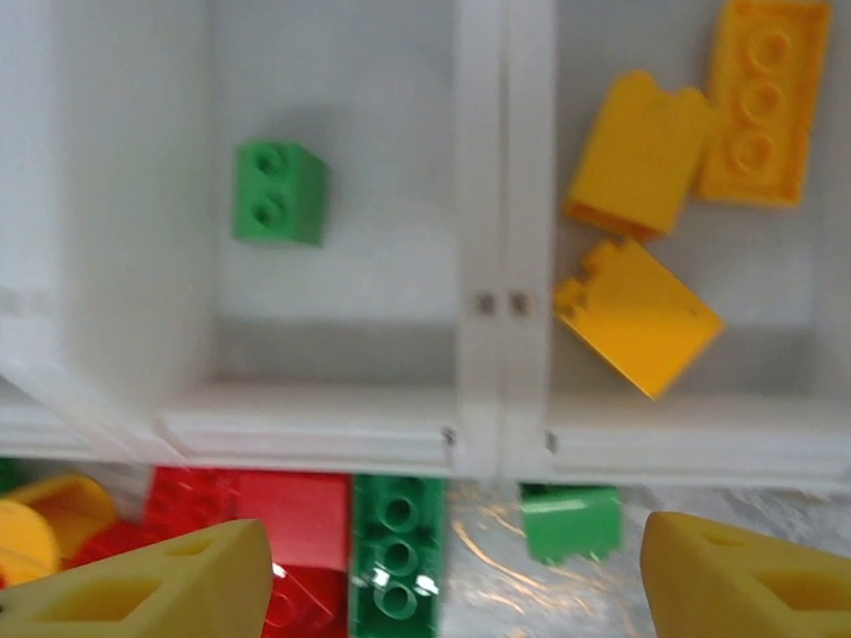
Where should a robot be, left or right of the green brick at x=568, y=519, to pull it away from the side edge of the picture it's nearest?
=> left
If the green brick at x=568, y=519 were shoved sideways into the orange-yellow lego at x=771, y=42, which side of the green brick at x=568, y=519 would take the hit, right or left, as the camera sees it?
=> right
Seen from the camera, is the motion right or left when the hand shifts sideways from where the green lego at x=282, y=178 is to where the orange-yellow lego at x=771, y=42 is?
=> right
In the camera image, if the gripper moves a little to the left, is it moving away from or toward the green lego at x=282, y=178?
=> toward
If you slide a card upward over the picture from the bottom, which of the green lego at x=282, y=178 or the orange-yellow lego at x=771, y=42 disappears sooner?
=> the green lego
